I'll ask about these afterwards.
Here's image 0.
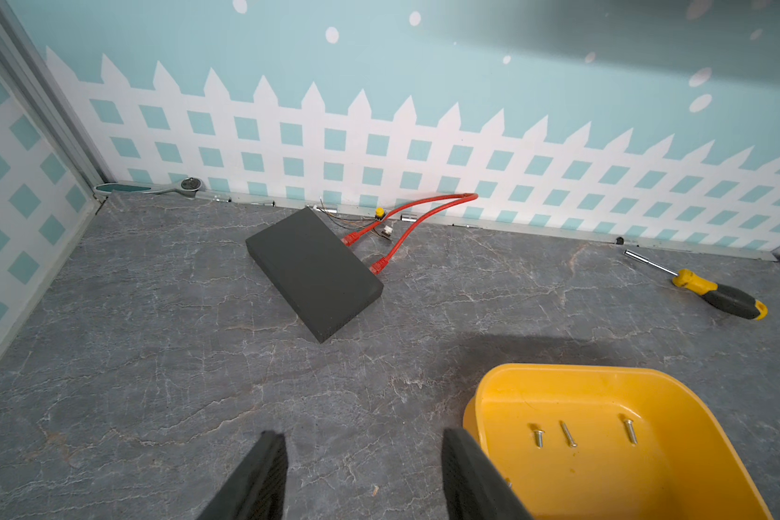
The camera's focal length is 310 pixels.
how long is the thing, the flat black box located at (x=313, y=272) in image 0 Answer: roughly 6.3 inches
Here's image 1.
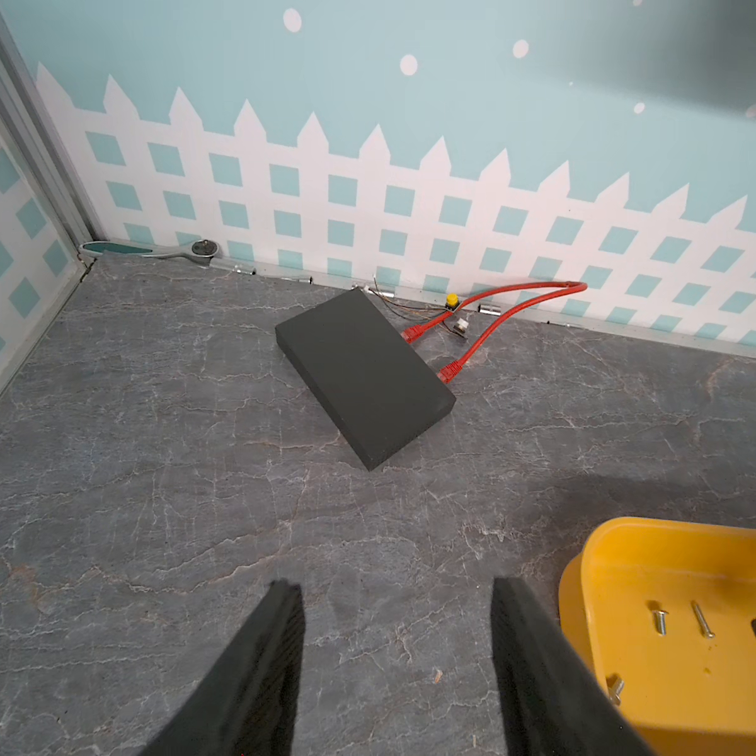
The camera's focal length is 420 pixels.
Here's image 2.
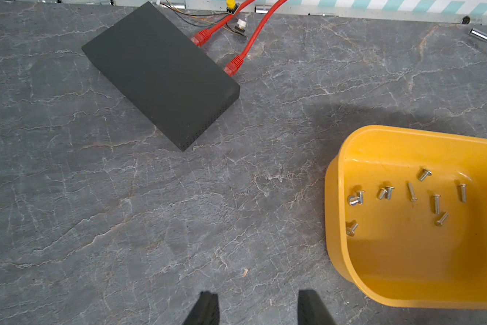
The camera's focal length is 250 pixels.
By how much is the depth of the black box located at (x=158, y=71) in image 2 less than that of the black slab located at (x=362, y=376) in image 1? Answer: 4.1 inches
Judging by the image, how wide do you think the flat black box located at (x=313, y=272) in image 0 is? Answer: roughly 4.0 inches
